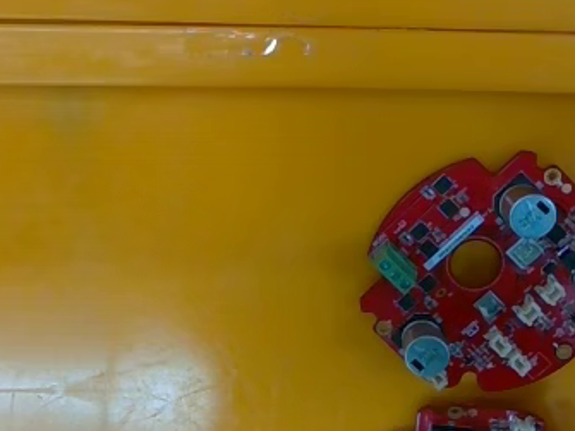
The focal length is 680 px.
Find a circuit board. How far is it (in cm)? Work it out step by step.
Position in the image: (544, 289)
Edges: (414, 189), (567, 360)
Apparent size = sqrt((567 - 414)**2 + (360 - 189)**2) = 229 px
True size ~ 9.0 cm
Depth = focal length * true size / apparent size = 680 * 9.0 / 229 = 26.7 cm
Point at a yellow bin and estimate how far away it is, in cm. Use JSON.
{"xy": [155, 60], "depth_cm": 16.6}
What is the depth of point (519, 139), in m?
0.24
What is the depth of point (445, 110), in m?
0.24
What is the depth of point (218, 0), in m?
0.16
